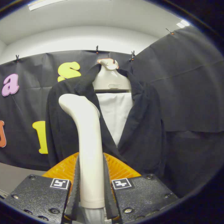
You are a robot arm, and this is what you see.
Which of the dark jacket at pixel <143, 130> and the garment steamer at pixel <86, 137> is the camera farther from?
the dark jacket

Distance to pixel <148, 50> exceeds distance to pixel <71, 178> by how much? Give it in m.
0.587 m

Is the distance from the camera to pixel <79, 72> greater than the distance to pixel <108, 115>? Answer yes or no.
yes

